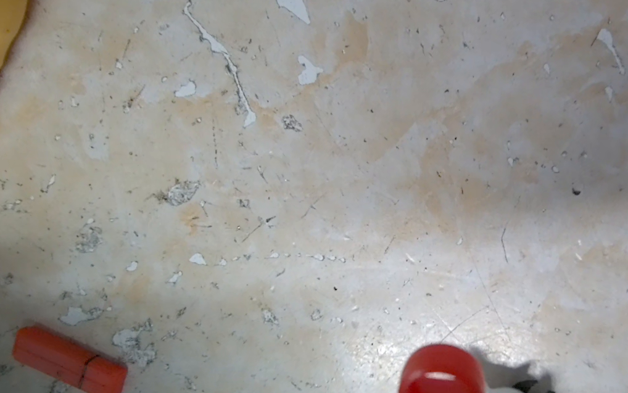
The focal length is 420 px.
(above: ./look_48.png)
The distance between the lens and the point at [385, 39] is 19.4cm.
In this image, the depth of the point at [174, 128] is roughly 22.8cm.
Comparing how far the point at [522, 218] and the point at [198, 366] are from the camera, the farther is the point at [198, 366].
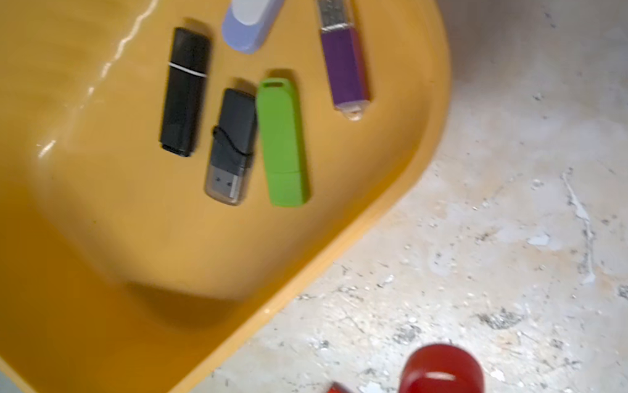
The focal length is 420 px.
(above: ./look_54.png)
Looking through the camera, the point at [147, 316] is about 27.1cm away.
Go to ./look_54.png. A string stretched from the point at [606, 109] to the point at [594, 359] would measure 12.1cm.
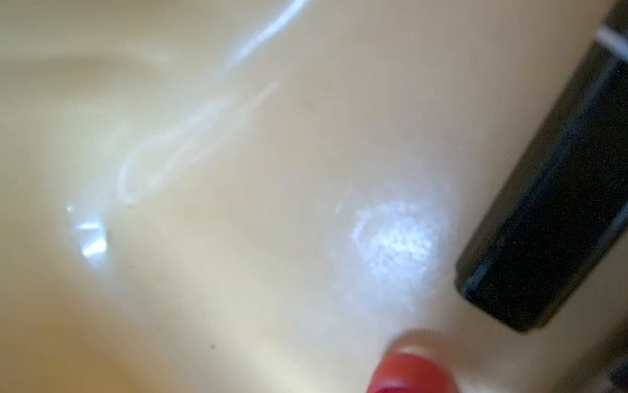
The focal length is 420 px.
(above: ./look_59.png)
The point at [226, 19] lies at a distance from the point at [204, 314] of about 5.7cm.
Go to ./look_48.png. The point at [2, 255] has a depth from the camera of 26.3cm.
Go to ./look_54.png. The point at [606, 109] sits 17.0cm from the camera.
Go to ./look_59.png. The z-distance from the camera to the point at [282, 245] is 8.3cm.
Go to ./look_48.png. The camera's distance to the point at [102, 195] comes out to 24.3cm.
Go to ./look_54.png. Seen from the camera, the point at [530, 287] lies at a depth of 19.2cm.
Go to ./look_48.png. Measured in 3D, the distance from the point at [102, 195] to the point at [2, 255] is 6.5cm.
